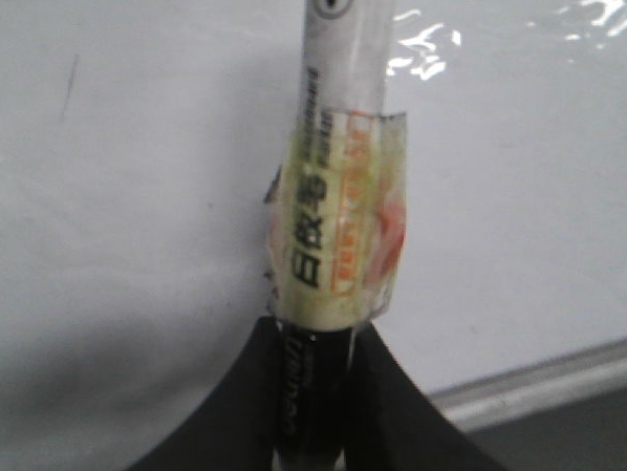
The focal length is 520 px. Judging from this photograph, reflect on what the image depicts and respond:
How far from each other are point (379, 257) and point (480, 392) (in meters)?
0.11

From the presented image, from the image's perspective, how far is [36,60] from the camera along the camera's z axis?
0.12 meters

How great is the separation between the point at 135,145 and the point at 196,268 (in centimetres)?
3.8

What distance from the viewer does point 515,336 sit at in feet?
0.58

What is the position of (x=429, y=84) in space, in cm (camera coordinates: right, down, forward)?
(3.2, -4.1, 14.0)

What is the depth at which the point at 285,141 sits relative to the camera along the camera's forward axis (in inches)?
5.42

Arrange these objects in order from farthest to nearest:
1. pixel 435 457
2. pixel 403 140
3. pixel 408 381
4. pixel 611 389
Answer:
pixel 611 389, pixel 403 140, pixel 408 381, pixel 435 457

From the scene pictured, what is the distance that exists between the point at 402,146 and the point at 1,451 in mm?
148

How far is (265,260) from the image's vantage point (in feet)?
0.49

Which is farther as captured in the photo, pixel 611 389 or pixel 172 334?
pixel 611 389

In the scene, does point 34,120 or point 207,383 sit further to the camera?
point 207,383

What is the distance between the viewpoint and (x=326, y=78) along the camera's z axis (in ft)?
0.27

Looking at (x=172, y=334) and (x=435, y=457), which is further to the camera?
(x=172, y=334)

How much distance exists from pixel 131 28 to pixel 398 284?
0.340ft

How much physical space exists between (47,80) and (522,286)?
15.0 cm

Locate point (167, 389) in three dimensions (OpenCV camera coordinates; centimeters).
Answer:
(-4.4, 4.6, 15.9)

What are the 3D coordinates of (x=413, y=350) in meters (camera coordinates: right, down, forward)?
(0.033, 0.038, 0.172)

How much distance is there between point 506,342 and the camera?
177 millimetres

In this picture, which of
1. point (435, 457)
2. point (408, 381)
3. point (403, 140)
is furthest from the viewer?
point (403, 140)

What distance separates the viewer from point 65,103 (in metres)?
0.13

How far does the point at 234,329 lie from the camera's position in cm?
15.6

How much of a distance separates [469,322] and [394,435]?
10.6 cm

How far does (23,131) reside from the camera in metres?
0.13
